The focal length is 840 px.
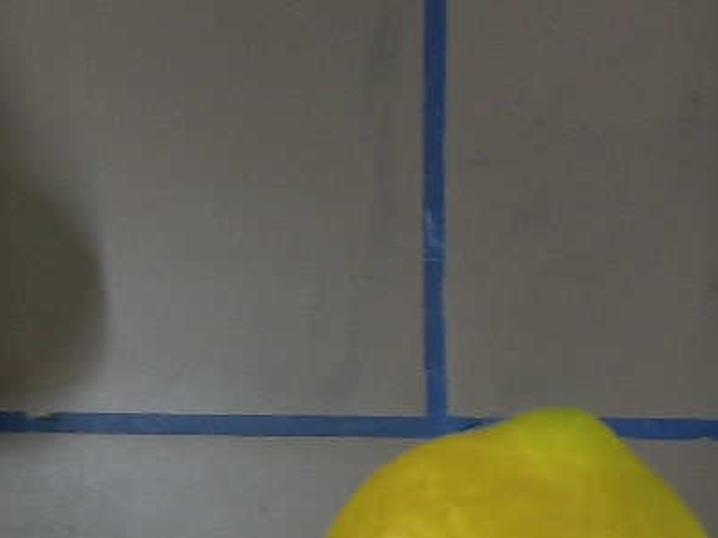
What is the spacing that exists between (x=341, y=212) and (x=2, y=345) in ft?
0.55

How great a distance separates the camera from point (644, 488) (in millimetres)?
134

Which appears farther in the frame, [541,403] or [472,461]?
[541,403]

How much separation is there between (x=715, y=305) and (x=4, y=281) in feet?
1.06

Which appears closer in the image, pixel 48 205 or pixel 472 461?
pixel 472 461

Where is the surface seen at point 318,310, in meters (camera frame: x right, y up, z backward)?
(-0.018, -0.019, -0.384)

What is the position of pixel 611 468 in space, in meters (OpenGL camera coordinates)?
(0.042, -0.033, -0.134)

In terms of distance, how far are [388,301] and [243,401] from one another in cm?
8.2

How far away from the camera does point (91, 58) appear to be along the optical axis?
0.39 m

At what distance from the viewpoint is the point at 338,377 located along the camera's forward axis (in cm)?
38.5

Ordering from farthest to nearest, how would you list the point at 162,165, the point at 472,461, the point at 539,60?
the point at 162,165
the point at 539,60
the point at 472,461

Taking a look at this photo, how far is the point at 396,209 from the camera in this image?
37.6 centimetres

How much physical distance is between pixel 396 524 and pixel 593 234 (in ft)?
0.87

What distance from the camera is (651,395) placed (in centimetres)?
36.8

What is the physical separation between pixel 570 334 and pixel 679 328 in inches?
1.93

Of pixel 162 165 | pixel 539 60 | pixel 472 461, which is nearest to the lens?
pixel 472 461

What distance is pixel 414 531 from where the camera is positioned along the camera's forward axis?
0.12m

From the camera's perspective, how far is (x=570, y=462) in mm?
132

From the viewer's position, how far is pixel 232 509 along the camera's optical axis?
395 millimetres

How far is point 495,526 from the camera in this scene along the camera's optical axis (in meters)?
0.12

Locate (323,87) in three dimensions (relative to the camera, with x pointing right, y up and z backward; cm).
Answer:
(-1.5, 7.9, -37.7)

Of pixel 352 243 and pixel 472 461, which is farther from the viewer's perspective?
pixel 352 243

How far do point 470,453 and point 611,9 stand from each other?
28.0cm
